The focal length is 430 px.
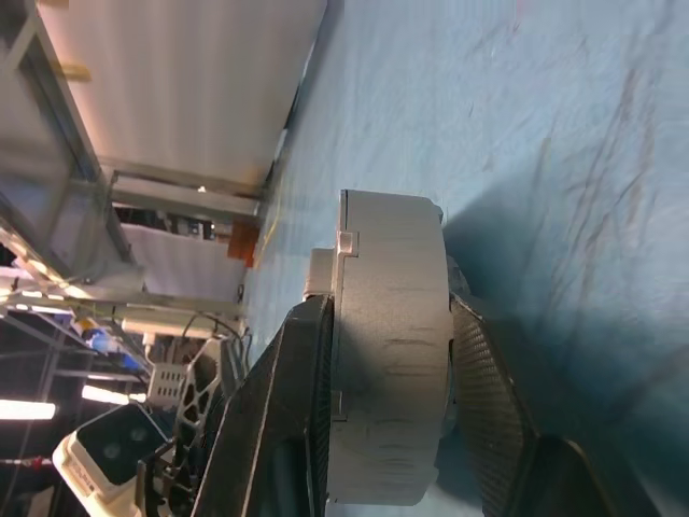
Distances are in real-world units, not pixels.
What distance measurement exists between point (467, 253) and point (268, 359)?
3.61 inches

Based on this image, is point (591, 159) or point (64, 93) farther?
point (64, 93)

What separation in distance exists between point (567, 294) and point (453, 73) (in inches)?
4.74

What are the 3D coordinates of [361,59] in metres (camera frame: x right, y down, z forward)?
(0.016, -0.161, 0.341)

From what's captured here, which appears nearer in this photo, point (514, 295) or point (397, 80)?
point (514, 295)

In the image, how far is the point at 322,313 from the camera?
0.086 m

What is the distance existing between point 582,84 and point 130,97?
2.807 feet

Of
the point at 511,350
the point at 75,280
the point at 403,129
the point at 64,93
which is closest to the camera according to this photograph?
the point at 511,350

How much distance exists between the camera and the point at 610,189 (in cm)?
9.2

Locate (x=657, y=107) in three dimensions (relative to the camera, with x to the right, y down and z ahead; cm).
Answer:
(6.4, -3.1, 8.6)

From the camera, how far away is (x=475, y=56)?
16.5 cm

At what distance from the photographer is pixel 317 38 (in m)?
0.625

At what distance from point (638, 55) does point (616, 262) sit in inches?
1.80

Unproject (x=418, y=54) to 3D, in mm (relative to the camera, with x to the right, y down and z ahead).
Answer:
(41, -109, 224)

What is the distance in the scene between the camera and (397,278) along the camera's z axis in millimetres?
96

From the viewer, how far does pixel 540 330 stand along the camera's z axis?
10.4cm

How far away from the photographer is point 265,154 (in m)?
0.874

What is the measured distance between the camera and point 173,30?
645mm

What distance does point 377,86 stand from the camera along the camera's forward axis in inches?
11.30

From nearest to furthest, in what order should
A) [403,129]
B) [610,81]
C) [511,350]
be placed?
[511,350] < [610,81] < [403,129]

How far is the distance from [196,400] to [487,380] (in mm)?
173

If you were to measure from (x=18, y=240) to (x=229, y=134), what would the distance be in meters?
0.418

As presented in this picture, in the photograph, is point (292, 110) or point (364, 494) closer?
point (364, 494)
